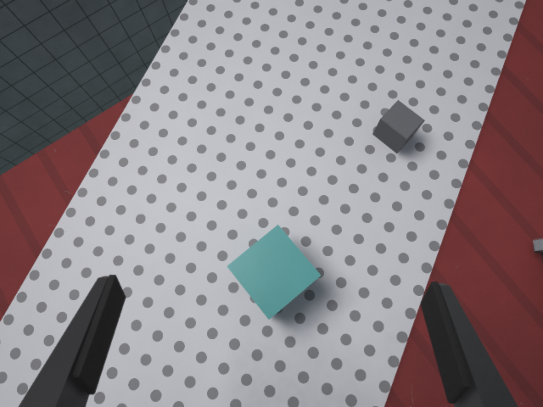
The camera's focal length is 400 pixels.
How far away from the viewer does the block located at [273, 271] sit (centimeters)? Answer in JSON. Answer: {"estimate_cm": 22.0}
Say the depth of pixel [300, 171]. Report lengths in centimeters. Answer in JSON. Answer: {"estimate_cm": 27.3}
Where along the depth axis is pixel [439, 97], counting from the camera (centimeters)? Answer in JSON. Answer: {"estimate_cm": 28.4}
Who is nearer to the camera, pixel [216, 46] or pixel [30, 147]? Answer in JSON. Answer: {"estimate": "pixel [216, 46]"}
